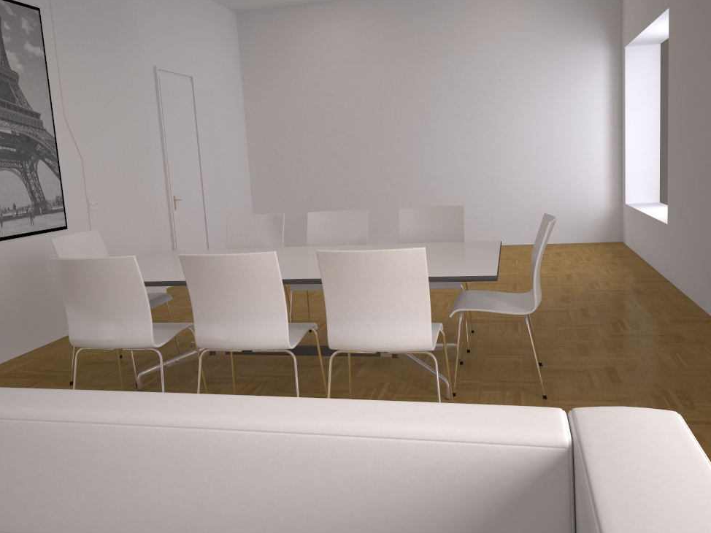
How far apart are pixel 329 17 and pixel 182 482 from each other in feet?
28.4

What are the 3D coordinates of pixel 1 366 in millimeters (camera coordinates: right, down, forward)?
(-2538, 713, 4626)

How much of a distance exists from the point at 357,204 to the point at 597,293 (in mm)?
4316

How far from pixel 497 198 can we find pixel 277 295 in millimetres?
6421

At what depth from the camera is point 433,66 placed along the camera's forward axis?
28.6 ft

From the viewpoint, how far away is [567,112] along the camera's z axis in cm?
844

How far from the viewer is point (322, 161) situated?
30.6ft

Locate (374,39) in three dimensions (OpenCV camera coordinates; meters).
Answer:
(0.27, -3.12, 8.85)

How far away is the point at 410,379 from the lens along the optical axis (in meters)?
3.84

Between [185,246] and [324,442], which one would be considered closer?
[324,442]

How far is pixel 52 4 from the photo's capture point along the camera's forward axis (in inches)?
207

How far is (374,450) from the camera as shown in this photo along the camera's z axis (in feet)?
3.61

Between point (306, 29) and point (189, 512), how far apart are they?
874 centimetres

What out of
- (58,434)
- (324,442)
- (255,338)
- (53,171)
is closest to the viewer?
(324,442)

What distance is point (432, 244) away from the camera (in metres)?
4.21

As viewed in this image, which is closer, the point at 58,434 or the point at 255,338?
the point at 58,434

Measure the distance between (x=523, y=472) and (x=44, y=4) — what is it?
18.2 ft

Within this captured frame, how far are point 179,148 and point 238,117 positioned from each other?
1914mm

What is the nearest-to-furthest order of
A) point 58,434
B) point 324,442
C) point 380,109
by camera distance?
point 324,442 → point 58,434 → point 380,109

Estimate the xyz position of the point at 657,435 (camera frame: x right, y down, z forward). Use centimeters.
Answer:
(47, 26, 101)

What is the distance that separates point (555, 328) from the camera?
4704 millimetres

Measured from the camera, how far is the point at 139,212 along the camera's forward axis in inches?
255

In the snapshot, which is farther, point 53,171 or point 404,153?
point 404,153
